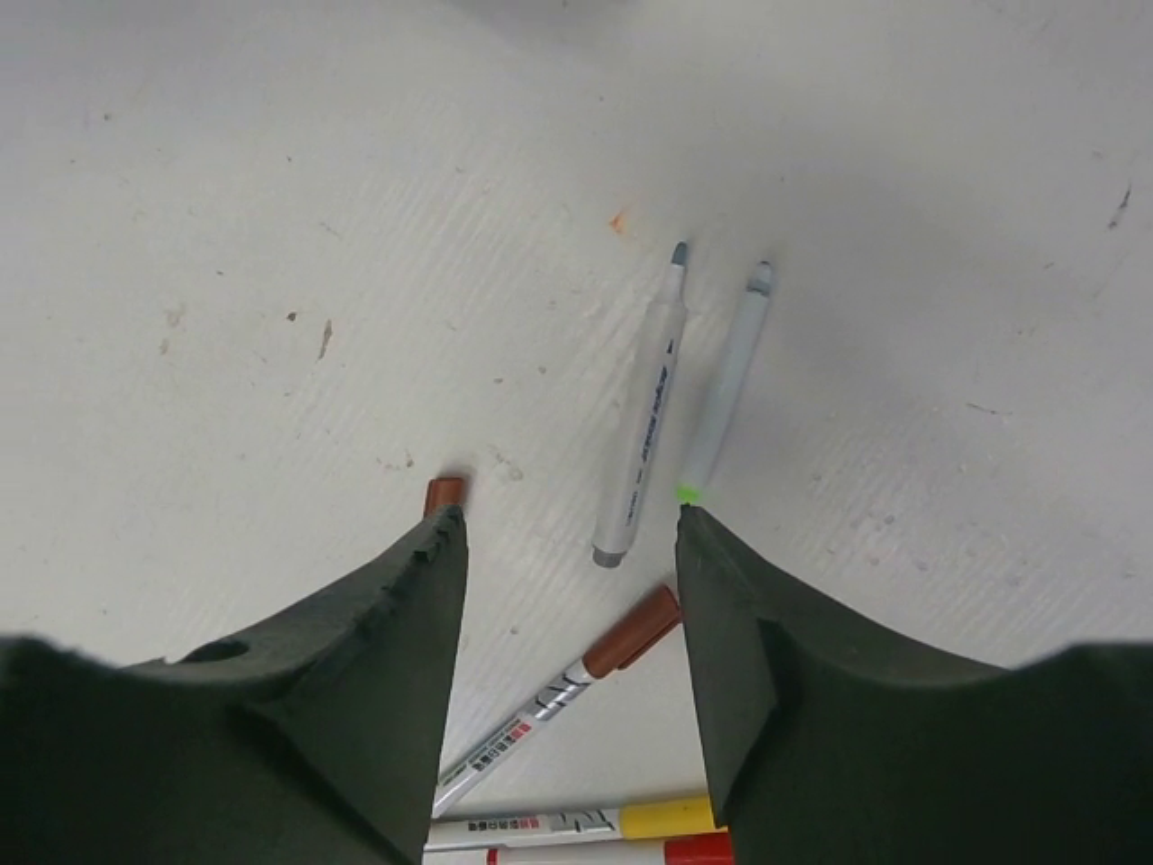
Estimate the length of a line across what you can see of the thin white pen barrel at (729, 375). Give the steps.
Real size ≈ 6.8 cm
Edges: (690, 489), (758, 293)
Size in pixels = √((758 − 690)² + (489 − 293)²) = 207 px
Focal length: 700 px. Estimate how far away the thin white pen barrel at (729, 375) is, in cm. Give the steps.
Distance = focal length × real size ÷ size in pixels = 700 × 6.8 ÷ 207 = 23.0 cm
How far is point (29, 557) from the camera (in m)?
0.311
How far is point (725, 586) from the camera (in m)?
0.102
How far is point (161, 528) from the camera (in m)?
0.293
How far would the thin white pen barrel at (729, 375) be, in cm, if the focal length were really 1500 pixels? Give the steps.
Distance = focal length × real size ÷ size in pixels = 1500 × 6.8 ÷ 207 = 49.3 cm
